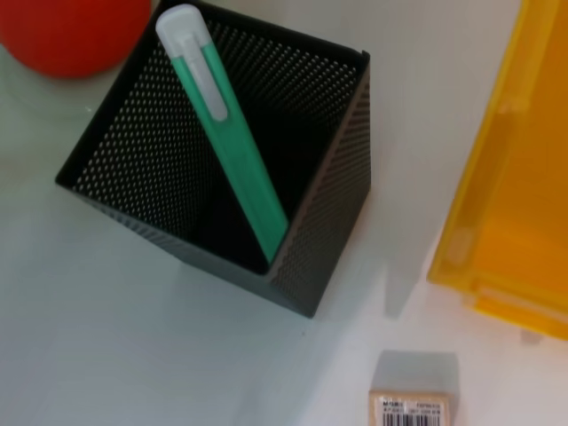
dist the surface at (72,81) to the surface at (346,147) = 19.4cm.
3D dist the surface at (15,273) to the surface at (393,413) = 19.5cm.
spatial distance the surface at (140,306) to the surface at (108,207) = 11.3cm.
the surface at (15,273) camera distance = 27.4cm.
depth to the surface at (393,413) = 22.3cm.
the surface at (108,207) z-depth = 15.7cm.
